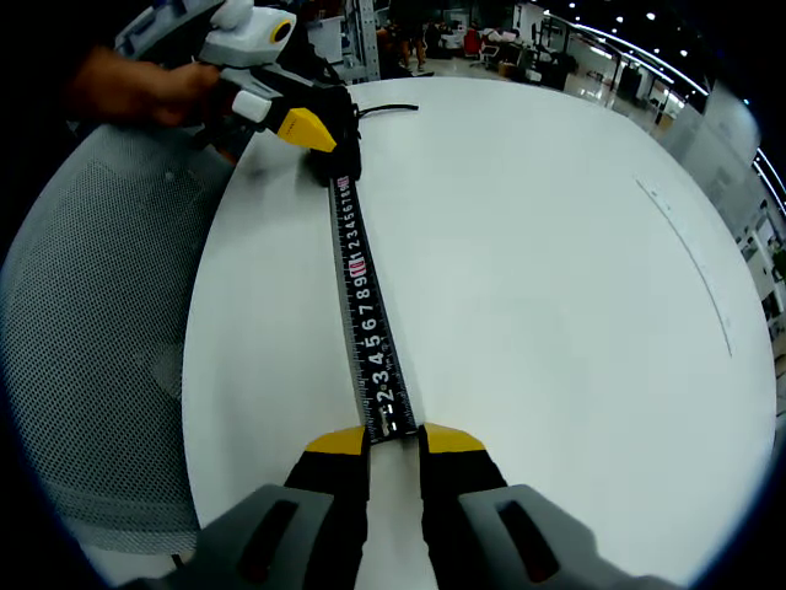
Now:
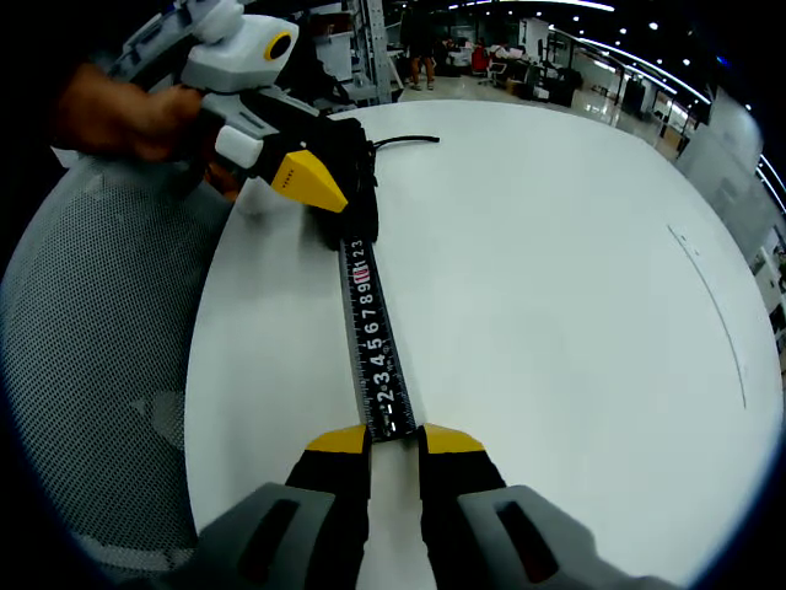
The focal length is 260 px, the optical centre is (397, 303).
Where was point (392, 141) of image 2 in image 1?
[378, 110]
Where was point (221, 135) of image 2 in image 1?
[238, 97]
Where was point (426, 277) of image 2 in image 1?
[403, 204]
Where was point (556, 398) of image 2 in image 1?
[521, 297]
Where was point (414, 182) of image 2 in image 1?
[396, 140]
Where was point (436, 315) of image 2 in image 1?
[411, 230]
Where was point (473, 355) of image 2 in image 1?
[442, 258]
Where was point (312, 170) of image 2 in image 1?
[309, 120]
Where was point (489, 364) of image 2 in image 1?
[456, 265]
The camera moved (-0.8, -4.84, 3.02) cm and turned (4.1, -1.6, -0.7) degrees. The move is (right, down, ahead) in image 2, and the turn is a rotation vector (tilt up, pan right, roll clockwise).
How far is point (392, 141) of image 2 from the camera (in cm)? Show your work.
Same point in image 1: (378, 110)
Lens distortion: too large to triangulate
Depth ≈ 28.9 cm
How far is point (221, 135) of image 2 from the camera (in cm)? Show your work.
Same point in image 1: (238, 97)
Lens distortion: too large to triangulate
Depth ≈ 10.8 cm
